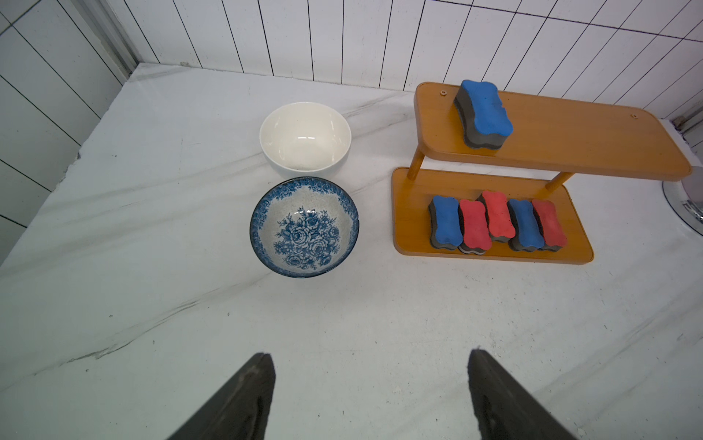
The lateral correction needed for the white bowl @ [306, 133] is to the left.
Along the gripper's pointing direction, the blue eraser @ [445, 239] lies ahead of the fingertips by 20.9 cm.
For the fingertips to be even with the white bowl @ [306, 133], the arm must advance 32.2 cm.
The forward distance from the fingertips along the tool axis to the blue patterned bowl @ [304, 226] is 22.1 cm.
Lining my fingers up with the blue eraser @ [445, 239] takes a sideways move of 10.5 cm to the right.
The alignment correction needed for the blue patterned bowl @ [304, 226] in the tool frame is 7.7 cm to the left and 6.3 cm down.
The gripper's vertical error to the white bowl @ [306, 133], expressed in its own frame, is 3.1 cm up.
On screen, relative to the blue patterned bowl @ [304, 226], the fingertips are lower.
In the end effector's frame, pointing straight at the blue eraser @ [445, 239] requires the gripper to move down.
